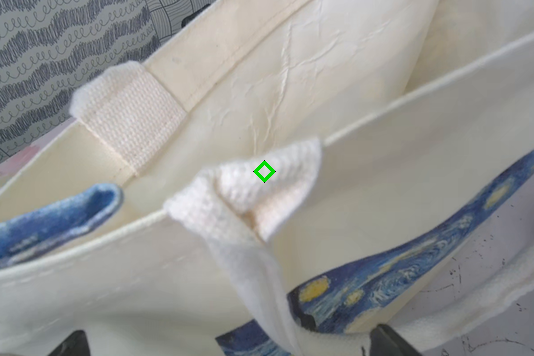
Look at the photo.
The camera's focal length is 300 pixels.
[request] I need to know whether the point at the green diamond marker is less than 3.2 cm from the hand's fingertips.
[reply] No
